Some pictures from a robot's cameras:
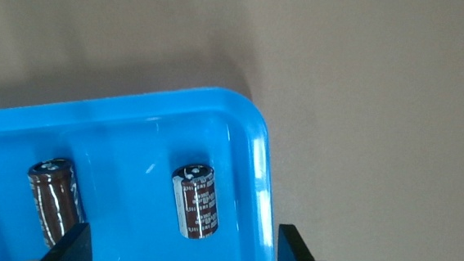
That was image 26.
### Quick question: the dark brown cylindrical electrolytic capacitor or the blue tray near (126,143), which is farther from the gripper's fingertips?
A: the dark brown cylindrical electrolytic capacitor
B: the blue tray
B

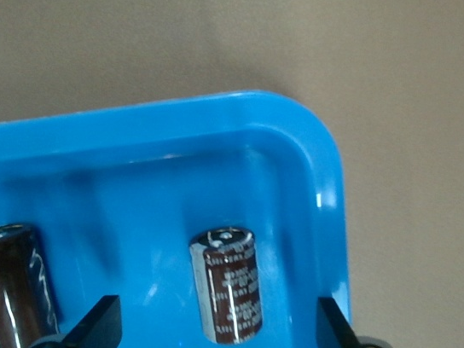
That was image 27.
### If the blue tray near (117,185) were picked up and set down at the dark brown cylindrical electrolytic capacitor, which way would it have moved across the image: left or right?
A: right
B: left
A

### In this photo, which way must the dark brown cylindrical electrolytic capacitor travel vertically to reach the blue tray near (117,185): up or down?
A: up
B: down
A

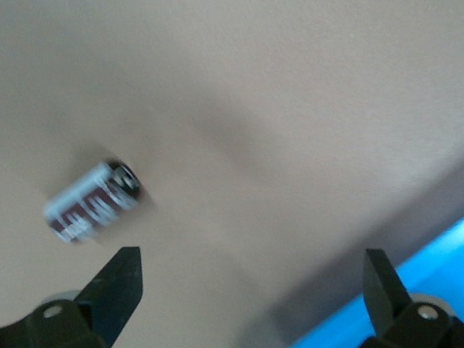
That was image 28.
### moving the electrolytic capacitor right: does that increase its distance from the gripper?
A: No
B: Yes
A

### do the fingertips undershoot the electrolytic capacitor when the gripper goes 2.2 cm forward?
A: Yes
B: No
A

